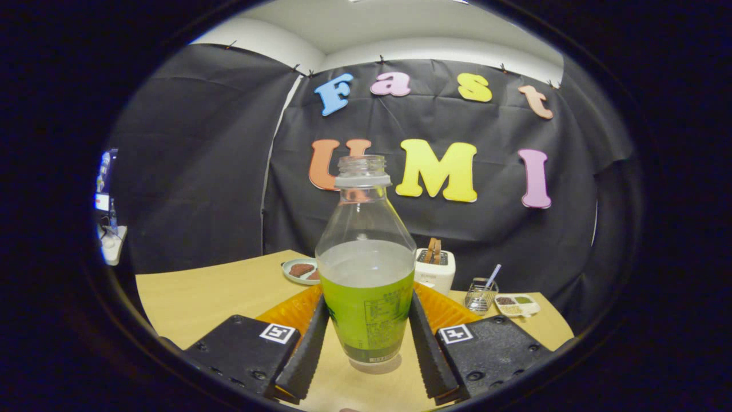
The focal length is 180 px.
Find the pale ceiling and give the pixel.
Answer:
(400, 23)

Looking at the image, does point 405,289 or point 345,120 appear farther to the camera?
point 345,120

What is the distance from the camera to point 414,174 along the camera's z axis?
0.755 metres

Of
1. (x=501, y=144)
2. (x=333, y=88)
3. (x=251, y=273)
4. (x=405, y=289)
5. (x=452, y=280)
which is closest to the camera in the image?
(x=405, y=289)

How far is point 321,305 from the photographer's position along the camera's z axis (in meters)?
0.104

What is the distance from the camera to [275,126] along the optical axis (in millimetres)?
956

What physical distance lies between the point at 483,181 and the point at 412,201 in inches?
12.75

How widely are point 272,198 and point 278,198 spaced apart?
4.6 centimetres

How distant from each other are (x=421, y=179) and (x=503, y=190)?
0.363 meters

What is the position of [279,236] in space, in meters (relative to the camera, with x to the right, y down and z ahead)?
(-0.515, 0.169, 0.934)

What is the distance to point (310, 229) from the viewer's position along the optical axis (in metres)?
0.861

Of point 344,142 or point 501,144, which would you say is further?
point 344,142

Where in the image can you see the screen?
(104,183)

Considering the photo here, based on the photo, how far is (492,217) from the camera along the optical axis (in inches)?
24.67

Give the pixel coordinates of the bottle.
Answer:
(366,269)

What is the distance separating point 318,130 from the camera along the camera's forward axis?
913 mm

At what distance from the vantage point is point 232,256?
0.787 metres

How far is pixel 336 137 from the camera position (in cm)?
87.4

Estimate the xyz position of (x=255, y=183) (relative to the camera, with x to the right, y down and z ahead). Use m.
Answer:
(-0.672, -0.171, 0.907)

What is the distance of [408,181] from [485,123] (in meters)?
0.516

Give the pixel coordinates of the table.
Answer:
[217,291]
